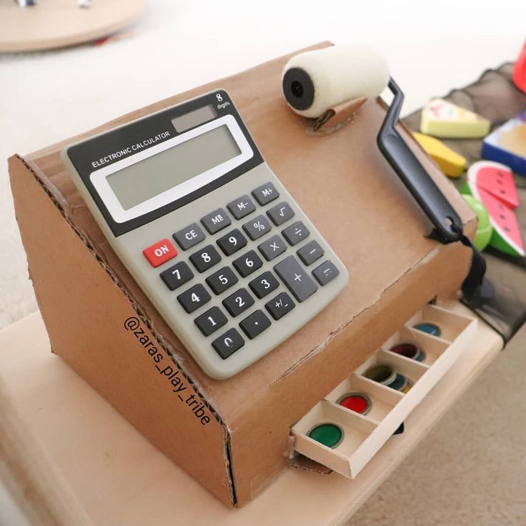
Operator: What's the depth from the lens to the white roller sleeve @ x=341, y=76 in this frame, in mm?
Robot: 603
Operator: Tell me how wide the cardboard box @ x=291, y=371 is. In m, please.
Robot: 0.260
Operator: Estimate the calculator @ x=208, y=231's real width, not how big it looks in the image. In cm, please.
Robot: 12.7
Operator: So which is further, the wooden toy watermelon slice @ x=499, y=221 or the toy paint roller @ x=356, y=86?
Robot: wooden toy watermelon slice
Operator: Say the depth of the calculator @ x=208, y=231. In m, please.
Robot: 0.532
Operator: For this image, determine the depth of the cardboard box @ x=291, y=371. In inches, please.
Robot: 20.3
